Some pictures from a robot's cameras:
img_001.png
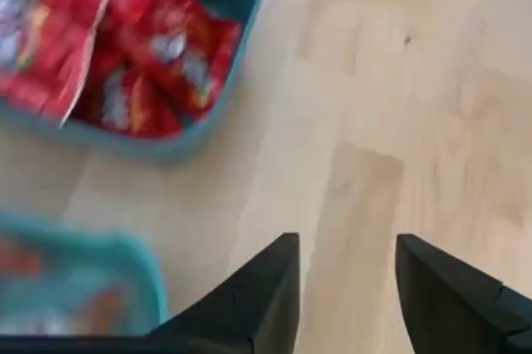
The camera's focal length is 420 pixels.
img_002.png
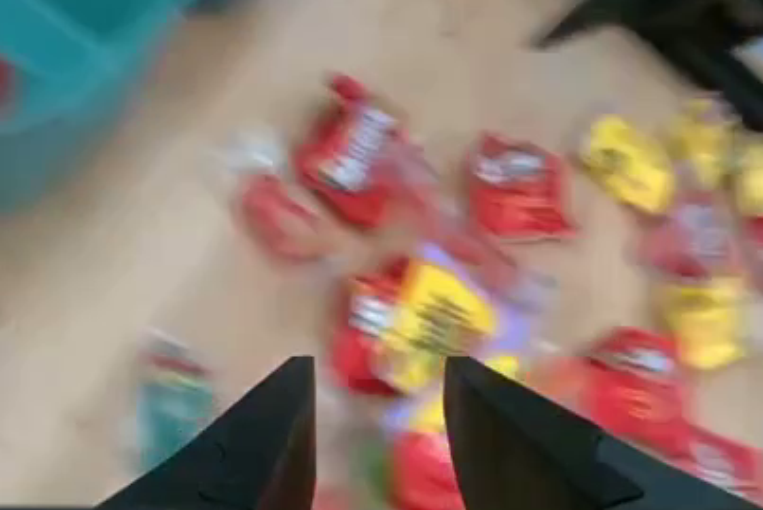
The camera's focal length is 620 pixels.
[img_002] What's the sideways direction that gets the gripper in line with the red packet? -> right
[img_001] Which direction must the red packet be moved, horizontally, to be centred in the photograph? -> right
